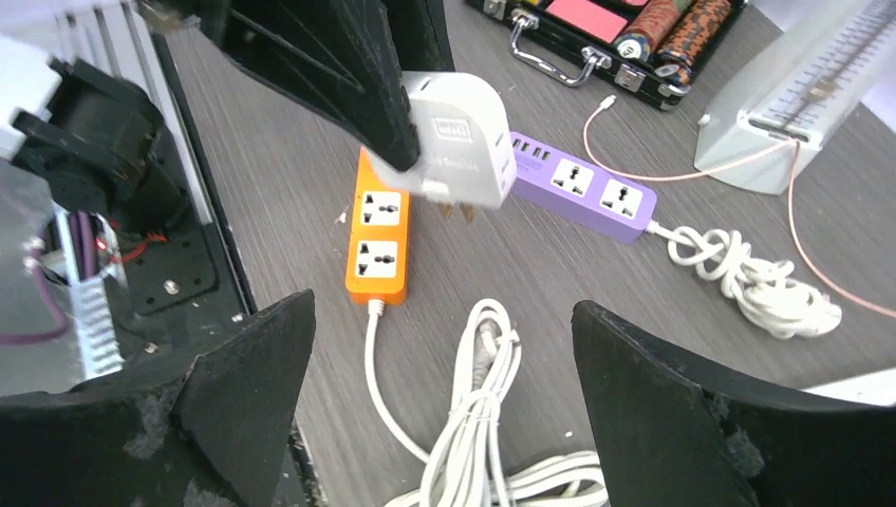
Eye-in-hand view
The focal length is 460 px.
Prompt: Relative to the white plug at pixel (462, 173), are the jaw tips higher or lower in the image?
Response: lower

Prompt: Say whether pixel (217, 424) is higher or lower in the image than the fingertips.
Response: lower

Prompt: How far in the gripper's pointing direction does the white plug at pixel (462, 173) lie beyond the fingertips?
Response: 2.3 inches

